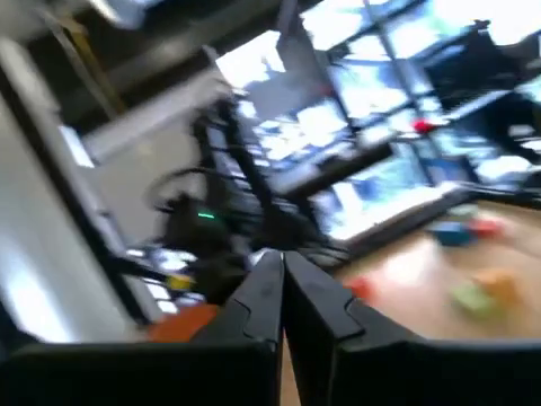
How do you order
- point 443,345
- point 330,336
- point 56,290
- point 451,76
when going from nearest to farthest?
1. point 443,345
2. point 330,336
3. point 451,76
4. point 56,290

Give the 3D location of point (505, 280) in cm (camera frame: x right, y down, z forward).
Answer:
(26.4, 8.7, 42.5)

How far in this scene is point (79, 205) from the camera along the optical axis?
0.709 m

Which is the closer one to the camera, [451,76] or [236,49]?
[451,76]

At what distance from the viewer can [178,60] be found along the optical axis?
10.476 feet

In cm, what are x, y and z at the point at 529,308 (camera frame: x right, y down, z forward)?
(27.7, 11.3, 40.6)

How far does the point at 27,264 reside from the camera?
110.31 inches

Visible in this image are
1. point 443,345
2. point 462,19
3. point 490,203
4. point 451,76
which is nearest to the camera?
point 443,345

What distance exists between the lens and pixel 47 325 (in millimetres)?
2841

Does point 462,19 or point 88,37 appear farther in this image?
point 88,37

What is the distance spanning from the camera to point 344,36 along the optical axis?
2932 millimetres

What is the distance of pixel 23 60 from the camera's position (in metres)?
3.188

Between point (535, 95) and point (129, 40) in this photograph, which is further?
point (129, 40)

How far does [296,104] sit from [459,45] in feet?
4.370

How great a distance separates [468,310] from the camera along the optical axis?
43.2 centimetres

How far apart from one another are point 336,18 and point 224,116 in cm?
266.6

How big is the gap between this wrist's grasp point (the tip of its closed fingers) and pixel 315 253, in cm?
66.3

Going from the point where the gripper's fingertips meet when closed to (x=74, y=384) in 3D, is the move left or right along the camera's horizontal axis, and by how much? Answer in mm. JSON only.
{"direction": "left", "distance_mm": 24}

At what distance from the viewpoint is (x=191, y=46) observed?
317.2 centimetres

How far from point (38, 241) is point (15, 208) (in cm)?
32.7

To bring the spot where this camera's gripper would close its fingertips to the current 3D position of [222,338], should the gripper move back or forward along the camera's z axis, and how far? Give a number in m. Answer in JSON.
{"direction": "back", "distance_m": 0.051}

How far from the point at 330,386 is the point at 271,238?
2.187 ft

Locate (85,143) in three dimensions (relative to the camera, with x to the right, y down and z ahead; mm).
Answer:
(-1729, -551, 3315)

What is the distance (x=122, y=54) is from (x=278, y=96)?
144.5 cm

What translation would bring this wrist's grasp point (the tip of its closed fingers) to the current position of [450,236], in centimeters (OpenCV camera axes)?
(28.6, 3.5, 49.9)

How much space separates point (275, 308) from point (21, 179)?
11.836 ft

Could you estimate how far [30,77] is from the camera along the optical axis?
3.219m
